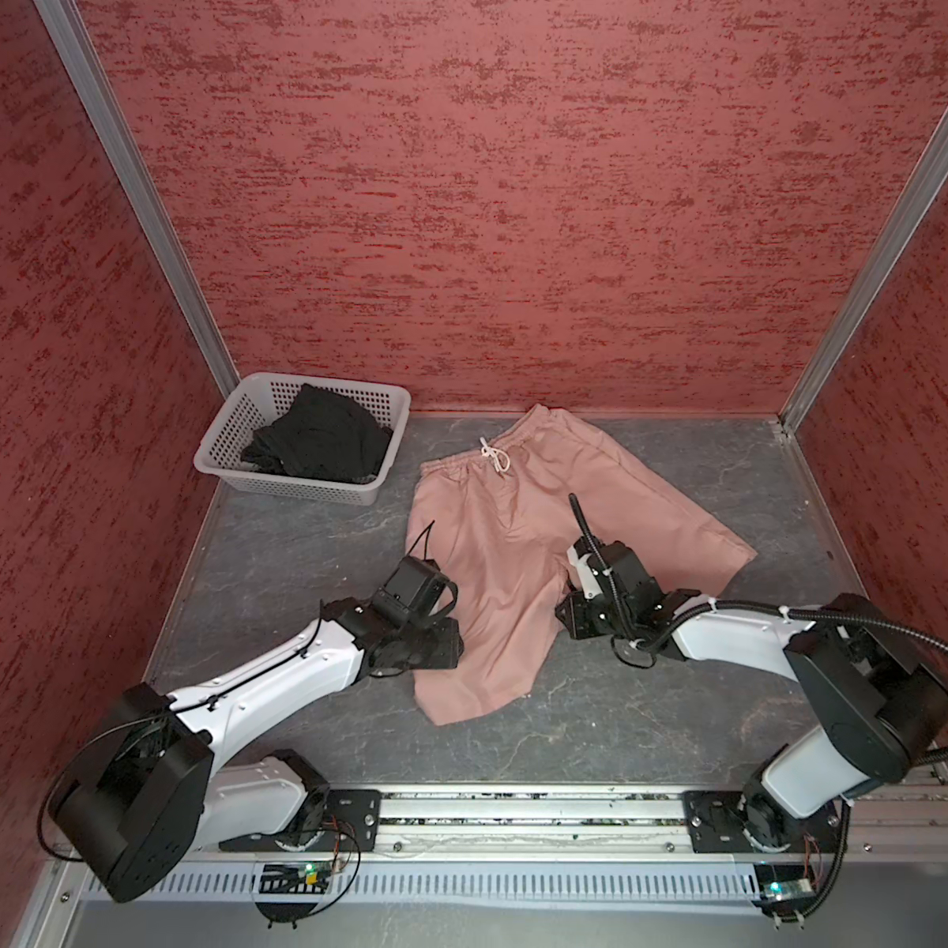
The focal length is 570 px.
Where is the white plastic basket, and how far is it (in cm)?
(223, 448), 108.1 cm
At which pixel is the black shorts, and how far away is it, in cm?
(306, 439), 108.0 cm
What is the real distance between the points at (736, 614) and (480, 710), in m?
0.42
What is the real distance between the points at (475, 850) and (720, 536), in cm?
63.8
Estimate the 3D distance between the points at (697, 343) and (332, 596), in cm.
82.9
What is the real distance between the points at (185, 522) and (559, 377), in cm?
77.2
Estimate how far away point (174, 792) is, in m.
0.41
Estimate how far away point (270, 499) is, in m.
1.09
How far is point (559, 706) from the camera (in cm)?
85.3
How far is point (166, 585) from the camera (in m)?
0.99
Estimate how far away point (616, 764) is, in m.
0.80
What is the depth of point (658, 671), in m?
0.89
